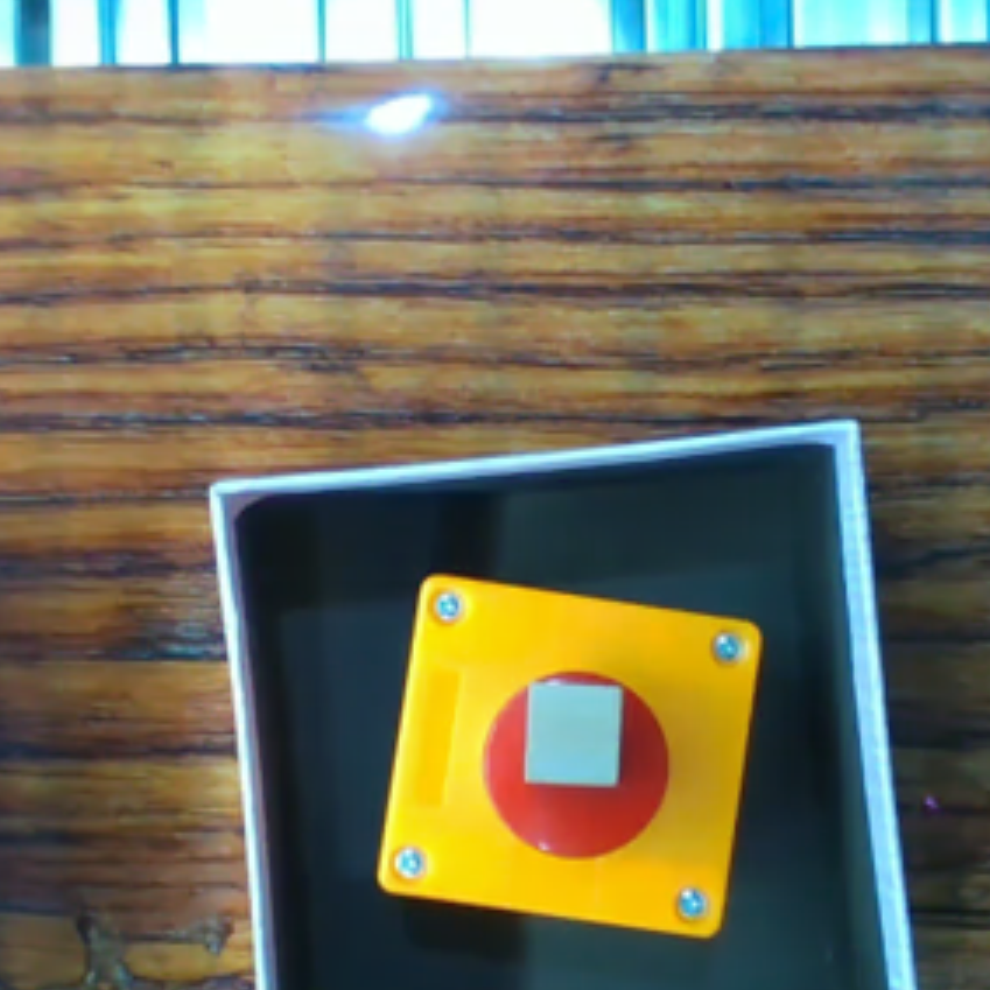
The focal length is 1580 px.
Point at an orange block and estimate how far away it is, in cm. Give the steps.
Pixel: (610, 851)
Edges: (401, 732), (741, 781)
Apparent span = √((741 - 401)² + (781 - 732)²) = 344 px
Real span ≈ 7.7 cm
Depth = focal length · real span / apparent span = 1580 · 7.7 / 344 = 35.4 cm
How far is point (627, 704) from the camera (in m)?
0.333
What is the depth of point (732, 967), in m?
0.422
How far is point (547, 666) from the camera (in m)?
0.355
